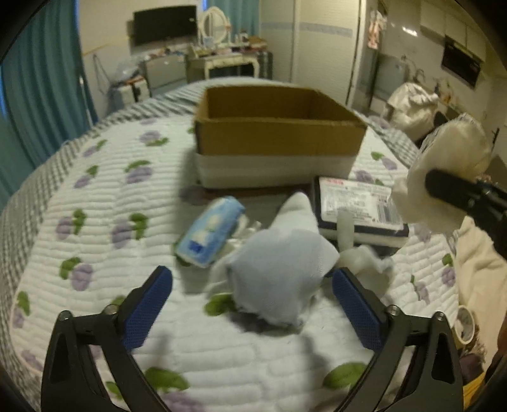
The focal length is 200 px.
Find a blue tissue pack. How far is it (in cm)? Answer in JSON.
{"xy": [211, 234], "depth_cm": 17.4}
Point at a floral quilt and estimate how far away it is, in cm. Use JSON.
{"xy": [95, 222], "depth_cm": 23.1}
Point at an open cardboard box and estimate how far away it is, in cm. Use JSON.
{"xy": [276, 127], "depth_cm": 18.8}
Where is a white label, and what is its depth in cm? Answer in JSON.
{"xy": [358, 203], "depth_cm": 18.9}
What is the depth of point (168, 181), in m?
0.28
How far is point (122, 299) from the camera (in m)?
0.16
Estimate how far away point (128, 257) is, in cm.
20.2
